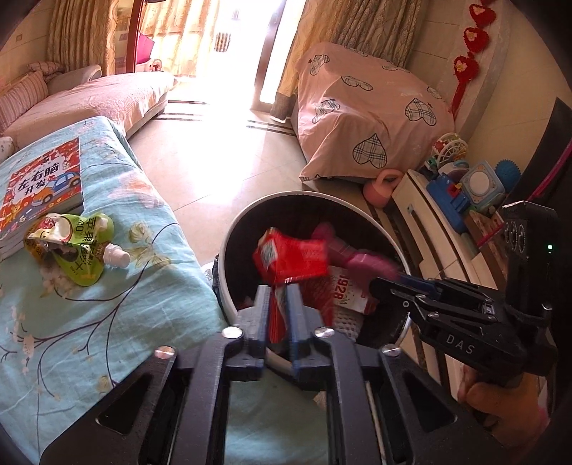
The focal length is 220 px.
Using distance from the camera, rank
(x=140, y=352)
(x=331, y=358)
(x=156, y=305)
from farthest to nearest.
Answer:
(x=156, y=305)
(x=140, y=352)
(x=331, y=358)

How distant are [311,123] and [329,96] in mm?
205

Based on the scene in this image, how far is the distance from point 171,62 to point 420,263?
3.728 m

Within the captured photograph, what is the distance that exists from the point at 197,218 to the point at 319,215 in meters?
0.727

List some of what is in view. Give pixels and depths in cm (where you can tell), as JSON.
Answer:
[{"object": "pink kettlebell", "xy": [380, 186], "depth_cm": 113.2}, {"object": "colourful book", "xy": [43, 186]}, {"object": "green drink pouch", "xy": [72, 246]}, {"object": "red snack bag", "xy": [291, 259]}, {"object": "blue floral bedspread", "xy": [89, 307]}, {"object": "pink wrapper", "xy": [357, 259]}]

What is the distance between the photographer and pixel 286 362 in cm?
13.5

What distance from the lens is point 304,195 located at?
257 mm

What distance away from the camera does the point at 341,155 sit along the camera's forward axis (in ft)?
3.342

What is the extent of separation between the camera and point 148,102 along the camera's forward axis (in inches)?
42.86

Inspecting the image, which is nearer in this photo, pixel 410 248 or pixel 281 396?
pixel 281 396

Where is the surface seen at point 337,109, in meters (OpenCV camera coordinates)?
(0.305, -0.615, 0.935)

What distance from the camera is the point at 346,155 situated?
1.023 meters

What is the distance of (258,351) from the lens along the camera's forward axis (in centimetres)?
7.2

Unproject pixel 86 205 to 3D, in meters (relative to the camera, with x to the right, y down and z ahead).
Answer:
(-0.231, -0.035, 0.195)

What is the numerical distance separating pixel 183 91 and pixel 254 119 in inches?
43.13

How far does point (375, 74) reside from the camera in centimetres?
104.4

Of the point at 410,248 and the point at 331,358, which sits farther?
the point at 410,248

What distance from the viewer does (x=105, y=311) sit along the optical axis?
0.459ft
